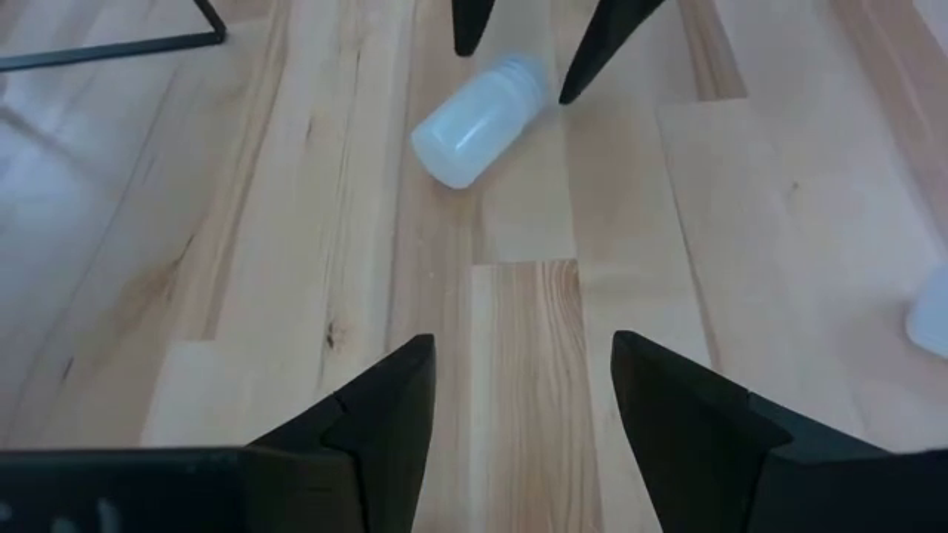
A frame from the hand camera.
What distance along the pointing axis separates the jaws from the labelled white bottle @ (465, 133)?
Looks like 113 mm.

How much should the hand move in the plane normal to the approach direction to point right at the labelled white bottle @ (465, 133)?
Move the gripper 16 mm to the left and 41 mm up.

